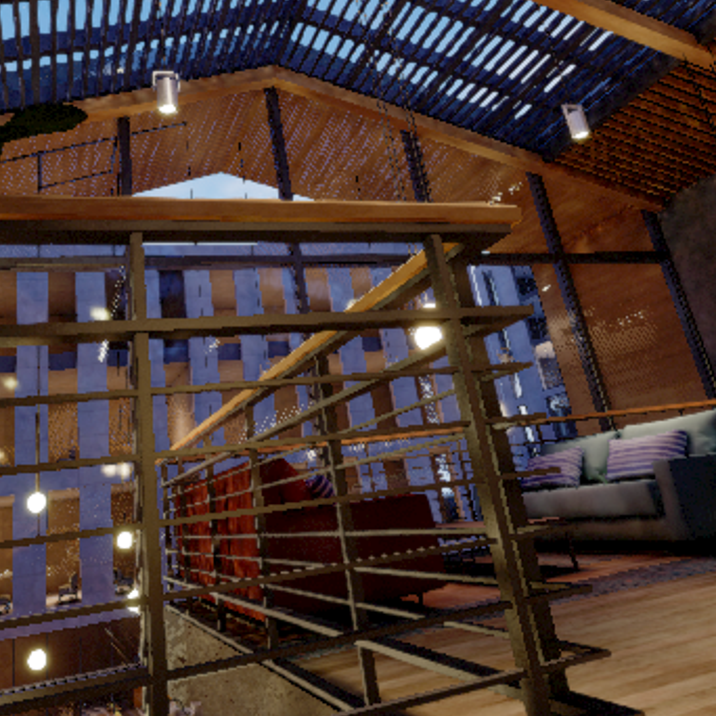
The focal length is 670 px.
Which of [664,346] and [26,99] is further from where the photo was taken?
[664,346]

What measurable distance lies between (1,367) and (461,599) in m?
22.0

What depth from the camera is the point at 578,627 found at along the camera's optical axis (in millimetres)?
3125

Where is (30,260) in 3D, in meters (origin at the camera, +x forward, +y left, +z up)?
(6.76, 3.53, 1.05)

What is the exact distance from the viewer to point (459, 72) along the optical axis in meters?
8.31

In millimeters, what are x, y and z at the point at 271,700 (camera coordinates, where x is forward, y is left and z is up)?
(2990, 380, -1354)

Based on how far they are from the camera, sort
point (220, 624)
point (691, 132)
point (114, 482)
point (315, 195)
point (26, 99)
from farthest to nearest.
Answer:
point (114, 482) > point (315, 195) > point (691, 132) > point (26, 99) > point (220, 624)

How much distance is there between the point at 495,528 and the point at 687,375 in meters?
10.4

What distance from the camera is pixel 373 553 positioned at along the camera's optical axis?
3831 millimetres

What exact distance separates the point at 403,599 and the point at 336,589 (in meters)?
0.90

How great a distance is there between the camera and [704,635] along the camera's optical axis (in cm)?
275

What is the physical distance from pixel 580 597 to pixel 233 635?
1797mm

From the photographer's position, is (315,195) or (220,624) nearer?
(220,624)

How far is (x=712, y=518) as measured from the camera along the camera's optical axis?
190 inches

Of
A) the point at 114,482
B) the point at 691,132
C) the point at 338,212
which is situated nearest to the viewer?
the point at 338,212

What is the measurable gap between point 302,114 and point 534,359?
124ft

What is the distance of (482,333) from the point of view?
152cm

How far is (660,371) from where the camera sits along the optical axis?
11.1m

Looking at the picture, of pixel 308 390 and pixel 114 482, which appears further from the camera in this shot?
pixel 114 482

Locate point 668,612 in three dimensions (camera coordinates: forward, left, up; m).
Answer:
(3.21, -1.27, -1.01)

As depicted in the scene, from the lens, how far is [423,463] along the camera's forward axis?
89.9 ft

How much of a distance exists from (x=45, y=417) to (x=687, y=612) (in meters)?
22.3

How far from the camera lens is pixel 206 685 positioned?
419 cm
